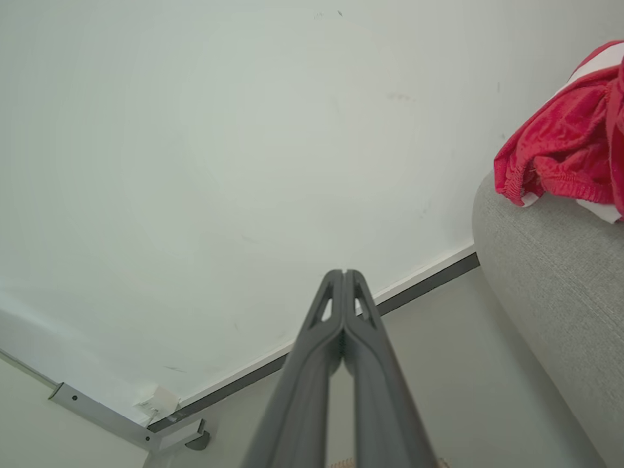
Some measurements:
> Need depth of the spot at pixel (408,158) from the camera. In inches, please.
24.4
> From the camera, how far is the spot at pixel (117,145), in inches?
25.5
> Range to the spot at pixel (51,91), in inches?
24.0
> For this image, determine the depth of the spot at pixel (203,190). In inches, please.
26.7
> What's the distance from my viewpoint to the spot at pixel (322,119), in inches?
23.6
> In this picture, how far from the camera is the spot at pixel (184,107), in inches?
24.0
